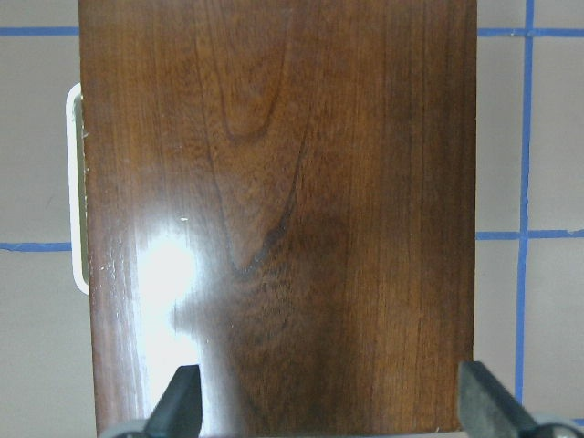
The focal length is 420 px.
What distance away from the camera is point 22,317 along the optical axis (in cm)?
49.0

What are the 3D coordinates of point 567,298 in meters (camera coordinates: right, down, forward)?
(0.336, 0.096, 0.520)

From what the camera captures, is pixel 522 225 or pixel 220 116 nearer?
pixel 220 116

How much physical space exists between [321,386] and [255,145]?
169mm

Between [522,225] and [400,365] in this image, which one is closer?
[400,365]

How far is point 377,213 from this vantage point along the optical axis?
0.28 meters

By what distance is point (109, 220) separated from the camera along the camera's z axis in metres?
0.28

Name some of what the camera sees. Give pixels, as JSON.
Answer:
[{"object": "pale handle", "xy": [78, 182]}]

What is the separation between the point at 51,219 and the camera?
48.5 centimetres

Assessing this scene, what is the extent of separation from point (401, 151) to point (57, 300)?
428 mm

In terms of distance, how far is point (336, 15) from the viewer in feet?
0.90

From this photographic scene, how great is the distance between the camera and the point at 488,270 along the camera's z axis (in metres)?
0.51

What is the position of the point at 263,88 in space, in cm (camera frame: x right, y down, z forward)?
(-2.0, -8.6, 27.5)

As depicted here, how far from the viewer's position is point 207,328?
283mm

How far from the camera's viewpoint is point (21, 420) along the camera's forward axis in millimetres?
497

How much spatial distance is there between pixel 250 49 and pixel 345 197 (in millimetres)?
114

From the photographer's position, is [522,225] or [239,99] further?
[522,225]

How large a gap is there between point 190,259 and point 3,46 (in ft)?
1.28
